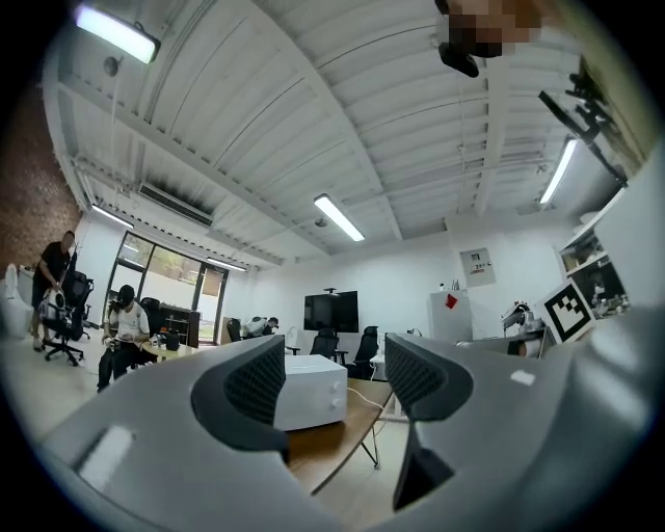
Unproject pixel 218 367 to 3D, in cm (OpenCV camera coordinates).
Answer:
(-4.1, 3.8, 4.2)

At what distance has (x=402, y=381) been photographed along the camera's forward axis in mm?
66

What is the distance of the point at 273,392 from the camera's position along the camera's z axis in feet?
0.217

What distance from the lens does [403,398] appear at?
0.063 metres

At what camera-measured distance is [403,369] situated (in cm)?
6.7

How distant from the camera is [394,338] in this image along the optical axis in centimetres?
7.8

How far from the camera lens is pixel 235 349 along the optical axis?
5.7cm

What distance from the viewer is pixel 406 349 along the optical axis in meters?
0.065

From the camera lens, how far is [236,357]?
5.1cm

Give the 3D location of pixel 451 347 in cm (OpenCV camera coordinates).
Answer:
(5.2, 3.8, 5.5)
